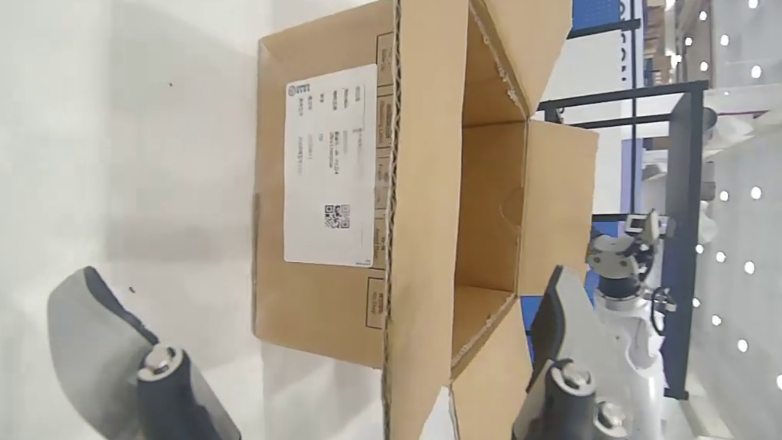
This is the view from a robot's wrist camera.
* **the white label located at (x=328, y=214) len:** 13 cm
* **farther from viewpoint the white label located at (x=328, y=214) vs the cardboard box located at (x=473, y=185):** The cardboard box
